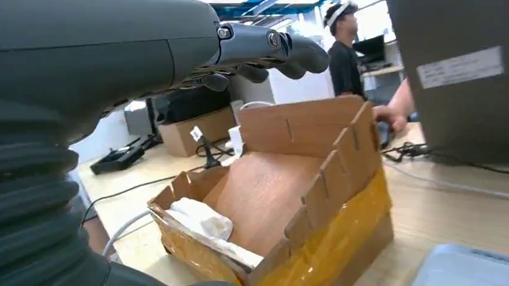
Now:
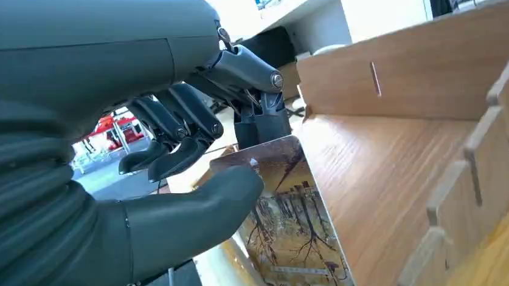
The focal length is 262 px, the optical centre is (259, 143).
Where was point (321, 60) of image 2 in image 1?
[254, 113]
